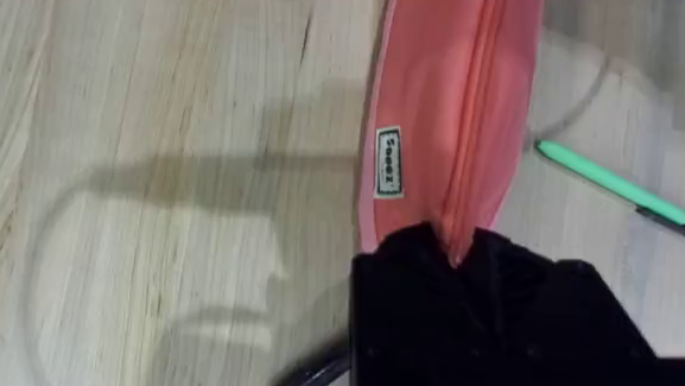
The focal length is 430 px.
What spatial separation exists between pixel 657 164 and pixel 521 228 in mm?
108

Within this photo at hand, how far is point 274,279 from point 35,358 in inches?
5.19

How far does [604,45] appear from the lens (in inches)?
11.54

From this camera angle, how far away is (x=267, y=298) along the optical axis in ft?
0.81

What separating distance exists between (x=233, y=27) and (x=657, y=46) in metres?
0.28

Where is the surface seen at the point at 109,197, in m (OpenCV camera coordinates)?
(-0.128, 0.003, 0.238)

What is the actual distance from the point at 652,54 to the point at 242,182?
28.7 centimetres

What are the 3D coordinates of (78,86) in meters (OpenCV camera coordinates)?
(-0.145, -0.059, 0.239)

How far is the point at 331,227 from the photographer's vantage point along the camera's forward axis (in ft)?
0.84

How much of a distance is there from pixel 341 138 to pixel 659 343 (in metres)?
0.25

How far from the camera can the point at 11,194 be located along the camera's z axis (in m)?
0.23

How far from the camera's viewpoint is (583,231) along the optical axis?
282mm

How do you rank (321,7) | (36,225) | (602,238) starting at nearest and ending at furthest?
(36,225)
(321,7)
(602,238)

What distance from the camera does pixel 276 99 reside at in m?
0.26

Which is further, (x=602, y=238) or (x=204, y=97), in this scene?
(x=602, y=238)

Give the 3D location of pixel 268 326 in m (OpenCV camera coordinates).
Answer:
(-0.042, 0.077, 0.246)

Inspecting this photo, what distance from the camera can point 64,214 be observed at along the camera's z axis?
9.19 inches

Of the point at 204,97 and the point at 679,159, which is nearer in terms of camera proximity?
the point at 204,97

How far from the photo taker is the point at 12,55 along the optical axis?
0.23 metres

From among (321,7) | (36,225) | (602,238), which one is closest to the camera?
(36,225)

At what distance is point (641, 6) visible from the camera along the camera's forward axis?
299 millimetres

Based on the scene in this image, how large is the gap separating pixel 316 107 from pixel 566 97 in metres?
0.17

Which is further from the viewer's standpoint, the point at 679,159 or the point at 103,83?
the point at 679,159
